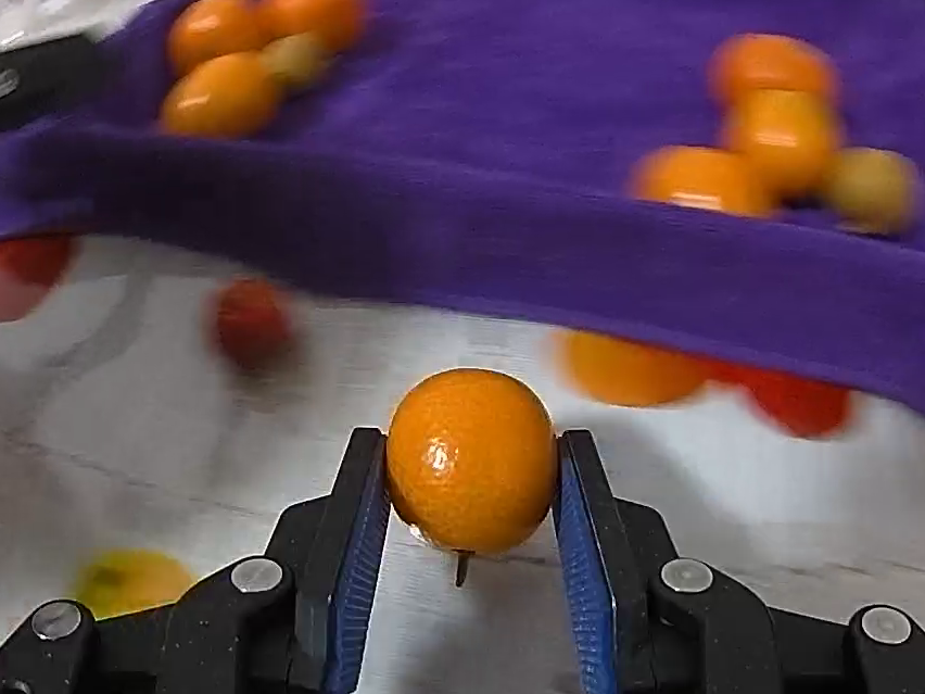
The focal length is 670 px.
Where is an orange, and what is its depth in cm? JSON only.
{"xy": [472, 439], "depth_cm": 10.3}
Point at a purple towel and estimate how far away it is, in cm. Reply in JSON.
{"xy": [460, 120], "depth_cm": 23.3}
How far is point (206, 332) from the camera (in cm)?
17.9
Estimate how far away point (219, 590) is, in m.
0.073
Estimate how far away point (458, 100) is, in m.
0.242
